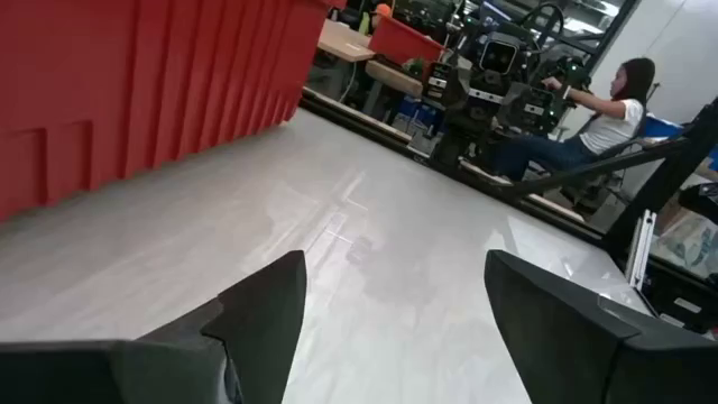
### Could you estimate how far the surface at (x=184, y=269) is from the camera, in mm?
288 millimeters from the camera.

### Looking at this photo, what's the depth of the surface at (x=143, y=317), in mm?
Maybe 240 millimeters.

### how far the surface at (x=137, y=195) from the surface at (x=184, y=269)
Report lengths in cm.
roughly 10.8 centimeters

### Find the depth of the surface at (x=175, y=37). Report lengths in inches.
Somewhere near 11.7 inches.

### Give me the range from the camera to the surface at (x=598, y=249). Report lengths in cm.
71.5 centimeters or so.

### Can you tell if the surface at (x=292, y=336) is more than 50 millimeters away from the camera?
Yes.

